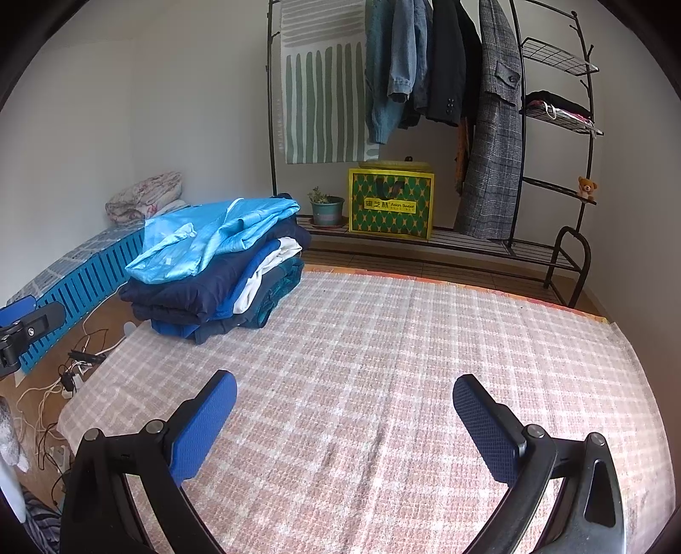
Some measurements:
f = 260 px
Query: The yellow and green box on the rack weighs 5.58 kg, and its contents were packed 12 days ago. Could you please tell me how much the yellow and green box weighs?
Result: The yellow and green box weighs 5.58 kg.
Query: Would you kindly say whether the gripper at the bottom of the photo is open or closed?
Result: It is open.
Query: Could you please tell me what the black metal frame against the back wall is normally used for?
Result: Hanging clothes and storing things
Query: How far away does the plant pot at column 327, row 209 sit from the point where this was shot? Give it in centimeters.
Result: 111.6cm.
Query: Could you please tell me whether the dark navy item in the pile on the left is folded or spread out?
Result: The dark navy item is folded.
